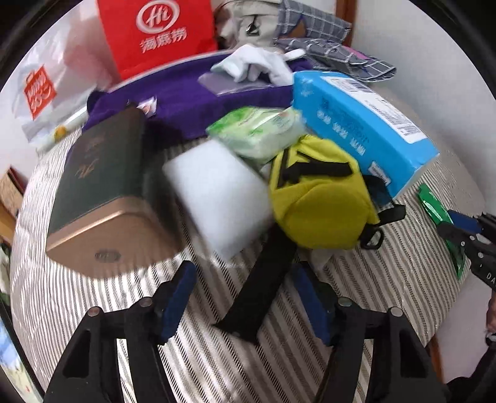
Turning the photo upside down by flipping it top to bottom, on which side would the blue tissue pack located at (340, 108) appear, left or right?
Right
Of the striped bedcover located at (260, 374) or the blue tissue pack located at (340, 108), which one would someone be wrong to call the one on the left in this photo?
The blue tissue pack
If y grows downward from the top of the photo, does the white foam block located at (226, 199) have a bigger y than the blue tissue pack located at (340, 108)?
Yes
